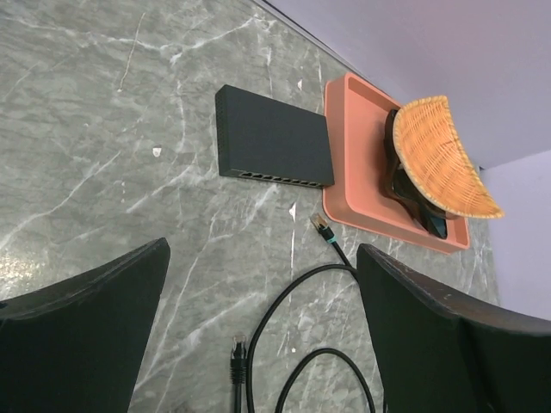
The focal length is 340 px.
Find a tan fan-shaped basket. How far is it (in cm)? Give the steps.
Pixel: (436, 163)
Opposite edges: (410, 102), (467, 216)
Size in pixels = sqrt((467 - 410)**2 + (216 - 102)**2) = 127 px
Physical size ~ 19.7 cm
Distance from the camera = focal length * physical size / size in pixels = 340 * 19.7 / 127 = 52.7 cm
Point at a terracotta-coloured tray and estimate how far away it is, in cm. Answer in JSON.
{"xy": [356, 107], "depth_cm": 53.7}
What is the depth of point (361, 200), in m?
0.488
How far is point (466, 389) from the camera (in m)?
0.066
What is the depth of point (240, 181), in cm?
38.5
